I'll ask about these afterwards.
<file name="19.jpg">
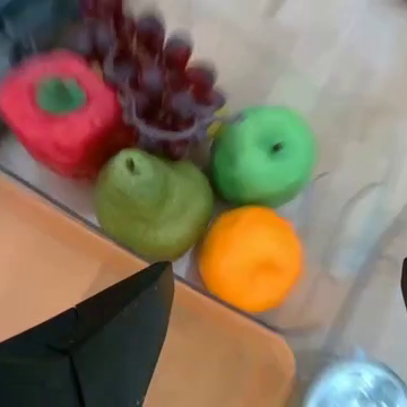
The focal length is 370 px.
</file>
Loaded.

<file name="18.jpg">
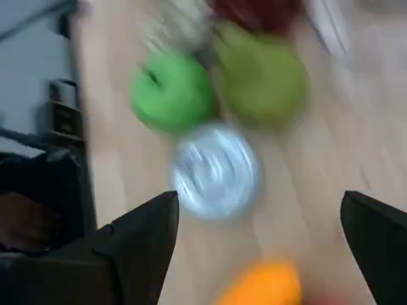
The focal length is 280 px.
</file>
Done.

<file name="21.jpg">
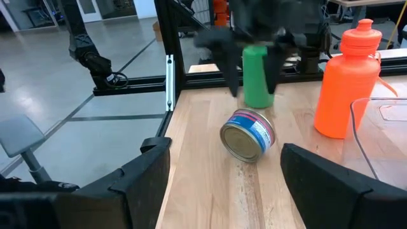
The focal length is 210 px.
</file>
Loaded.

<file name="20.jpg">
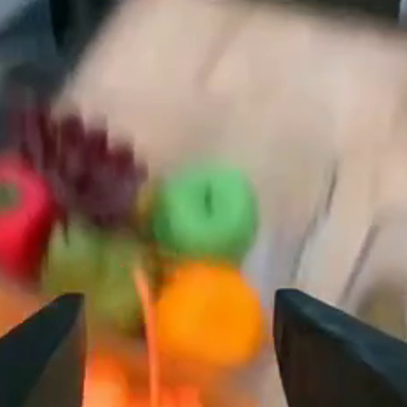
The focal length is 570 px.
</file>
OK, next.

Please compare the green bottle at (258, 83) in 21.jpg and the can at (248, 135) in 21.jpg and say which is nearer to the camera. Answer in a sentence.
Pretty sure it's the can.
